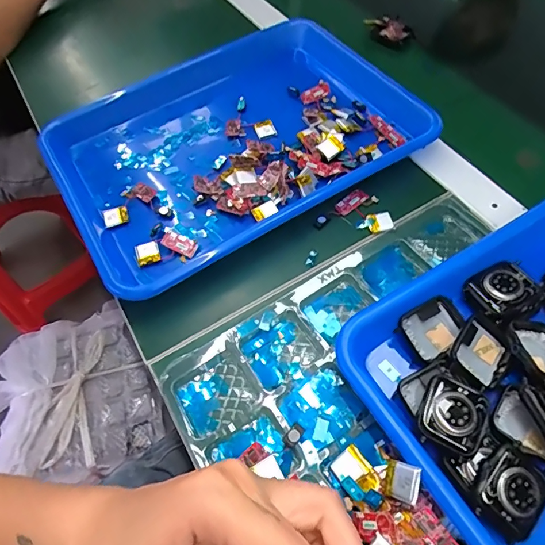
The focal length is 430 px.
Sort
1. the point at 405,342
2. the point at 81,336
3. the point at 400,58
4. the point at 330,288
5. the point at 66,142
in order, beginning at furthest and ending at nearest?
1. the point at 81,336
2. the point at 400,58
3. the point at 66,142
4. the point at 330,288
5. the point at 405,342

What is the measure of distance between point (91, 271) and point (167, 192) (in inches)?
39.07

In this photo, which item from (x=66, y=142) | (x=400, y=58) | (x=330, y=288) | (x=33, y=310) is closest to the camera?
(x=330, y=288)

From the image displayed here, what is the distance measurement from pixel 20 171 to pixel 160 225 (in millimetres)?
682

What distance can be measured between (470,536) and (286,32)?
19.47 inches

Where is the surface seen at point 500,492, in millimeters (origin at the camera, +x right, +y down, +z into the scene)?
(121, 117, 230)

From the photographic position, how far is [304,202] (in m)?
0.349

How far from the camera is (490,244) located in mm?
304

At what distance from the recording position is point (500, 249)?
12.12 inches

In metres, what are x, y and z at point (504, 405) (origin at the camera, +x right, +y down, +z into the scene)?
(0.143, 0.082, 0.267)

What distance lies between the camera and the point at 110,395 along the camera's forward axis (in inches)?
33.62

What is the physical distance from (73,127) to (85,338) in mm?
618

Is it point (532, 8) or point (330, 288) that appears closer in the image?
point (330, 288)

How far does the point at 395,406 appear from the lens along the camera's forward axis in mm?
269

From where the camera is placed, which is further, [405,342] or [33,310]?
[33,310]

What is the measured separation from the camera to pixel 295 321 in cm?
32.3

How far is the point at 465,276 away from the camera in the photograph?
0.301 m

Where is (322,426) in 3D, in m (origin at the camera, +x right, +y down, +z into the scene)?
(0.033, 0.101, 0.284)

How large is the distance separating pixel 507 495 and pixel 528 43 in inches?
61.80

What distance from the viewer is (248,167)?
389 mm

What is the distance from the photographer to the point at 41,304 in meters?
1.268

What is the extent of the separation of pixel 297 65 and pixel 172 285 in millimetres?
322

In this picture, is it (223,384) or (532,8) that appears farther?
(532,8)
